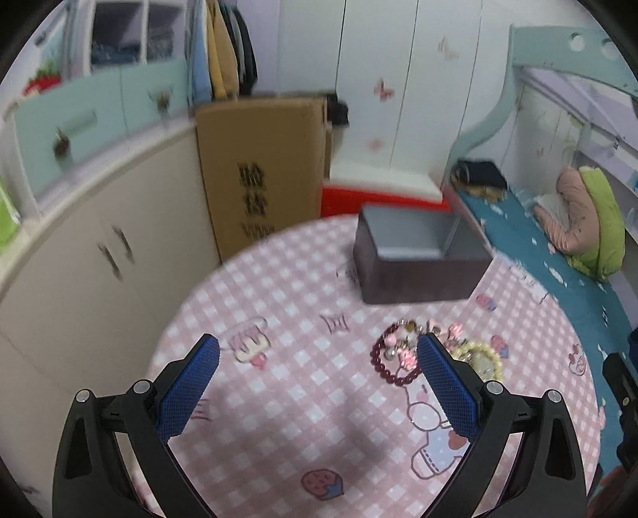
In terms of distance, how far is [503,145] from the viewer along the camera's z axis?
1.17 m

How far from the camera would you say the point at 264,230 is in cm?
100.2

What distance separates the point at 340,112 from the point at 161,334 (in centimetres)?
127.6

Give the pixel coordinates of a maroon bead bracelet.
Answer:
[389, 365]

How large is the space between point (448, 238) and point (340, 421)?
0.730 feet

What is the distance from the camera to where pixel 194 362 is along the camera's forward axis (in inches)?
3.22

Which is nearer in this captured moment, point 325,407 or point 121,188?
point 325,407

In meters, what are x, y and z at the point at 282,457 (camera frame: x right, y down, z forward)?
(-0.029, 0.145, 0.146)

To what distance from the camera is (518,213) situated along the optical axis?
3.689ft

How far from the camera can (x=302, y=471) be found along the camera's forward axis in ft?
0.45

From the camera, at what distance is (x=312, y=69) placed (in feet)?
3.52

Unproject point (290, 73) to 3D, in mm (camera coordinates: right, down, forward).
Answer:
(-176, -1123, 1092)

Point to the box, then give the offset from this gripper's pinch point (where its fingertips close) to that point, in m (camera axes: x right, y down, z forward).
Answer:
(419, 259), offset (0.091, -0.042, 0.085)

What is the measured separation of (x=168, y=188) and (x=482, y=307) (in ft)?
2.89

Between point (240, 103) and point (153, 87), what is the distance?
337 mm

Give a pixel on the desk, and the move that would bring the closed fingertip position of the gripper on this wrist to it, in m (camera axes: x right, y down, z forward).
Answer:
(279, 399), offset (-0.034, 0.075, 0.052)

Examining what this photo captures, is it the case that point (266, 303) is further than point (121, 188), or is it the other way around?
point (121, 188)

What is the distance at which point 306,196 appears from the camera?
0.88 metres

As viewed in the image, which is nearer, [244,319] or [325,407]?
[325,407]

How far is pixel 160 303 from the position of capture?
0.71 m
